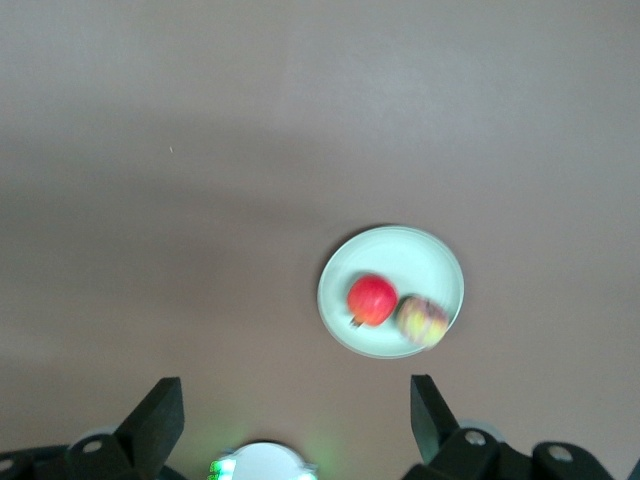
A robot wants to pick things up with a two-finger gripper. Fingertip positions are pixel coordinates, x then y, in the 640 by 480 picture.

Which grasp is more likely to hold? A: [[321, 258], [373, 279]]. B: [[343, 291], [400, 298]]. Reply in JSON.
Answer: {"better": "B", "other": "finger_hits_object"}

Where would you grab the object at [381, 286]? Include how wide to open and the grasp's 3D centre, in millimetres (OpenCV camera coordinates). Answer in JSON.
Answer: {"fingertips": [[342, 301], [401, 293]], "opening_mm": 90, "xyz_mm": [75, 86, 592]}

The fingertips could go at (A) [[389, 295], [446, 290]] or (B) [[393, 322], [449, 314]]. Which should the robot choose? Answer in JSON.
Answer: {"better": "B", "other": "slips"}

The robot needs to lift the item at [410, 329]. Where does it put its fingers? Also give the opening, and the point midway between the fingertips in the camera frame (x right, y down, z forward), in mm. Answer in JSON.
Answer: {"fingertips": [[394, 326], [448, 308]], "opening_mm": 90, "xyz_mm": [160, 124, 626]}

